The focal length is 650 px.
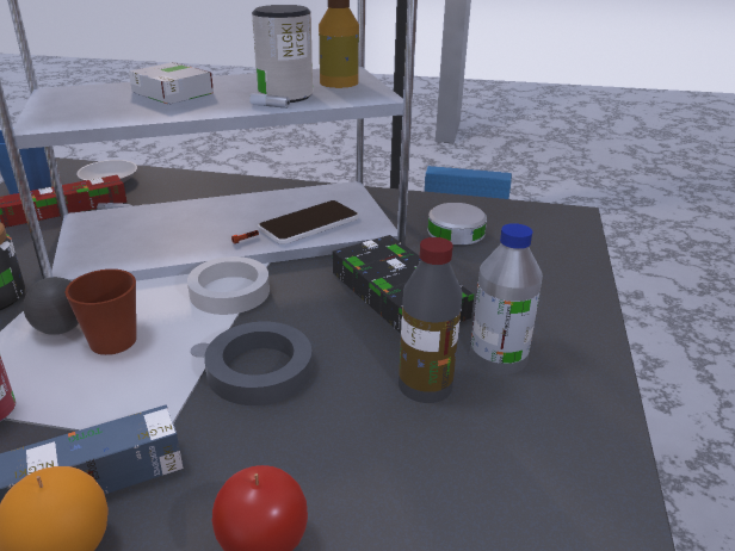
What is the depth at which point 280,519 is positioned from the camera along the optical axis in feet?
1.55

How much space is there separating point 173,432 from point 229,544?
12.7 cm

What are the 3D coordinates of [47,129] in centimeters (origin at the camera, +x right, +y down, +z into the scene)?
(-37.2, -17.0, 73.5)

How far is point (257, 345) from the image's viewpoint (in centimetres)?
73.1

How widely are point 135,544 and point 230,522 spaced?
104 mm

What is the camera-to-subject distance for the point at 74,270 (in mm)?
840

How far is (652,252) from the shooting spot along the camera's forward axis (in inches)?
105.38

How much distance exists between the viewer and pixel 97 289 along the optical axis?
0.73 metres

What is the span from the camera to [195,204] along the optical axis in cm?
102.0

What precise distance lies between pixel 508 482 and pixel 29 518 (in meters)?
0.39

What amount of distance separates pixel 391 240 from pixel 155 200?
1.438 ft

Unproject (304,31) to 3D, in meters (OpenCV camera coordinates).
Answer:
(-0.078, -0.303, 0.798)

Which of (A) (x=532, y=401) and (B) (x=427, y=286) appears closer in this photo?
(B) (x=427, y=286)

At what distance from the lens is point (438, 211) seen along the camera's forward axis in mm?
971

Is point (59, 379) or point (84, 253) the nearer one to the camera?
point (59, 379)

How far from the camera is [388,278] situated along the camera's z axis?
802 millimetres
